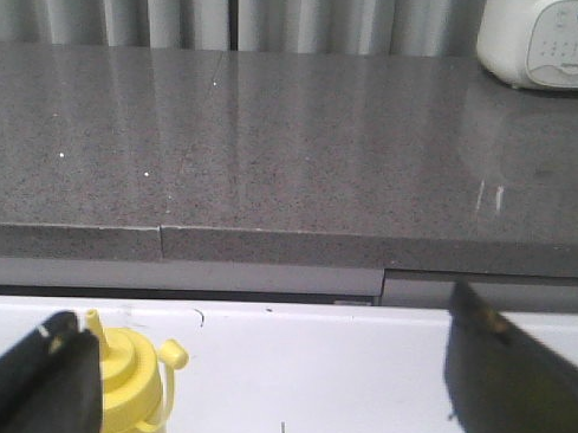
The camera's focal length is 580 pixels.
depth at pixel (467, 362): 0.107m
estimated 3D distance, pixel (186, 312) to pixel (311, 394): 0.159m
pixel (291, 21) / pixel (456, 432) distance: 0.844m
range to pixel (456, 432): 0.500m
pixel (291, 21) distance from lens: 1.121m
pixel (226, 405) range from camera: 0.507m
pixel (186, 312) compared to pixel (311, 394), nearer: Pixel (311, 394)
